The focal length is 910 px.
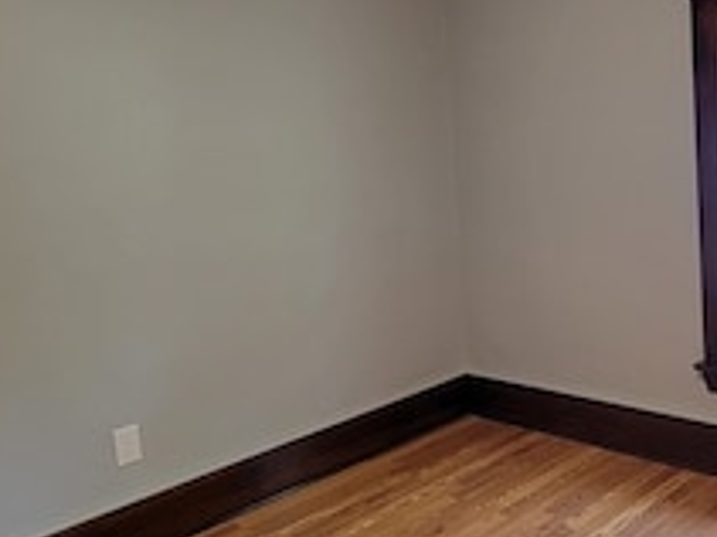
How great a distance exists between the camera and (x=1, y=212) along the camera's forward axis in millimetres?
2977

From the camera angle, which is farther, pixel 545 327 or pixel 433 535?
pixel 545 327

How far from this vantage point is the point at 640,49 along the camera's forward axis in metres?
3.20

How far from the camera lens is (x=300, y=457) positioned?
3.64 m

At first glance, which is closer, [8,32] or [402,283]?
[8,32]

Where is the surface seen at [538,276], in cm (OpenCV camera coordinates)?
(77, 4, 379)

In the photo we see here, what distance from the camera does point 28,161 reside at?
3.01m

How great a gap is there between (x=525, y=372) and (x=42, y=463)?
180 centimetres

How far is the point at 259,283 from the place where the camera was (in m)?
3.52

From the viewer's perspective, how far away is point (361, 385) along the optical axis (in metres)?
3.83

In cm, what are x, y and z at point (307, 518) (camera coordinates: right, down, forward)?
(-13, 85, 338)

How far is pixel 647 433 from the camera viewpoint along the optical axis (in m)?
3.43

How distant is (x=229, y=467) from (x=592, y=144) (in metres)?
1.76

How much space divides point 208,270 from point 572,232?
1.37 metres

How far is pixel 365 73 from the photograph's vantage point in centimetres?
372

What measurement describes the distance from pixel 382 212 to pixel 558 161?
2.48 feet

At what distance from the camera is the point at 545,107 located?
11.8 feet

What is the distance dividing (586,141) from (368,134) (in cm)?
88

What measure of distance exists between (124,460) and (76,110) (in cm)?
112

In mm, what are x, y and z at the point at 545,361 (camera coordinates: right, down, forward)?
(803, 397, 3830)
